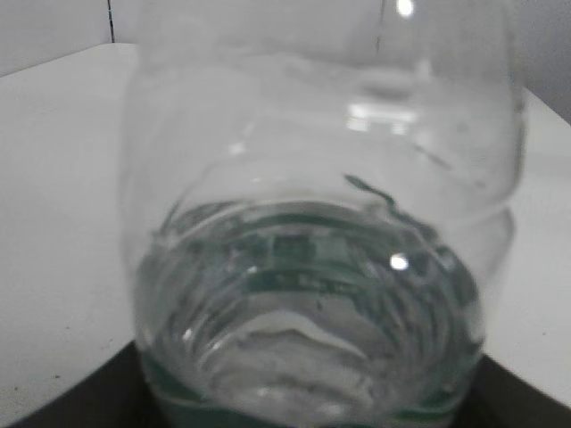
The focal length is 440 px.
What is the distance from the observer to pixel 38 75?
0.464 m

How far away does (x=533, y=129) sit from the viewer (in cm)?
42.7

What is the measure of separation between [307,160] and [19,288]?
7.98 inches

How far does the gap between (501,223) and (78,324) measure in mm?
239

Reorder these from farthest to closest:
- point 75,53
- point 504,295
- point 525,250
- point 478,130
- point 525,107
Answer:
point 75,53
point 525,107
point 478,130
point 525,250
point 504,295

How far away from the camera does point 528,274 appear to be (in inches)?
9.09

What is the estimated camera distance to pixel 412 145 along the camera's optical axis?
376mm

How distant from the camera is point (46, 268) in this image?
0.209 metres

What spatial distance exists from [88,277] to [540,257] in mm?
236

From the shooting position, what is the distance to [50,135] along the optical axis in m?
0.339

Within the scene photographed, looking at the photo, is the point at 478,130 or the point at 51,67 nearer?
the point at 478,130

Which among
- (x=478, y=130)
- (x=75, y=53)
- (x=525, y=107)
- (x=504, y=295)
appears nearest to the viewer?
(x=504, y=295)

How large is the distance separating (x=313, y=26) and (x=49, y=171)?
36.9cm

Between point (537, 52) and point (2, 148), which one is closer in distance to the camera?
point (2, 148)

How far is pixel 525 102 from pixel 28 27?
54.7cm

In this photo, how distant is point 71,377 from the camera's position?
0.524ft

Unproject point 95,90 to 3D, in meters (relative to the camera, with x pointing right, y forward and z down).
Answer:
(-0.189, 0.438, -0.108)

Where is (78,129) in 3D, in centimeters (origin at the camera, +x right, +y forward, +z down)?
(-16.5, 35.2, -5.6)

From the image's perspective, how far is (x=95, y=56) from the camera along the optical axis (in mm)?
543

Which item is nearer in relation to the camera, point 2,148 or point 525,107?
point 2,148

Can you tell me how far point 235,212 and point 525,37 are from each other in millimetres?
474

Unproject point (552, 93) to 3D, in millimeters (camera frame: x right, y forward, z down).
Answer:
(334, 555, -133)

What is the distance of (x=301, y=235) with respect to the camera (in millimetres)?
236
